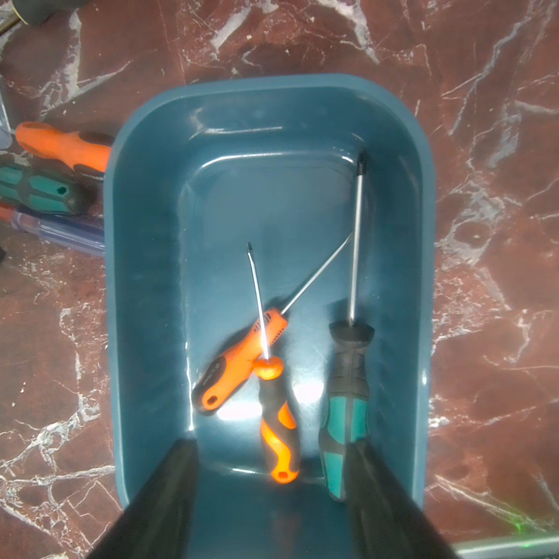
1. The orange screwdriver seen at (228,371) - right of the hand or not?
No
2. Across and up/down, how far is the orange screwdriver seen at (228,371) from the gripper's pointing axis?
Shift 2.8cm to the left and 5.7cm down.
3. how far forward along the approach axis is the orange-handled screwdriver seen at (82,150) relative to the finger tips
15.5cm or so.
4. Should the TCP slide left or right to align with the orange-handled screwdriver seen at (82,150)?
That's left.
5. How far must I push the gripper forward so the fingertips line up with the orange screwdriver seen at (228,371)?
Estimated 9.6cm.
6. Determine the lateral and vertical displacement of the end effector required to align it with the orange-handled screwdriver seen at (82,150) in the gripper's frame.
You'd move 12.4cm to the left and 6.5cm up.
